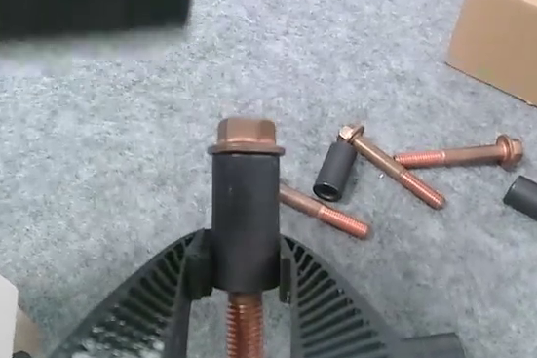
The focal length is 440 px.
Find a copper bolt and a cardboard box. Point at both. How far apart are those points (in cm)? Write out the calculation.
Copper bolt: pixel (351, 134), depth ≈ 27.6 cm
Cardboard box: pixel (511, 37), depth ≈ 28.5 cm
Gap across the image ≈ 12.2 cm
Depth gap = 28.5 - 27.6 = 0.9 cm
Distance = √(gap across the image² + depth gap²) = √(12.2² + 0.9²) = 12.2 cm
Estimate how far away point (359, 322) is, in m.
0.093
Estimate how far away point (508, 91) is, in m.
0.310
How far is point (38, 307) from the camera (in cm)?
23.1
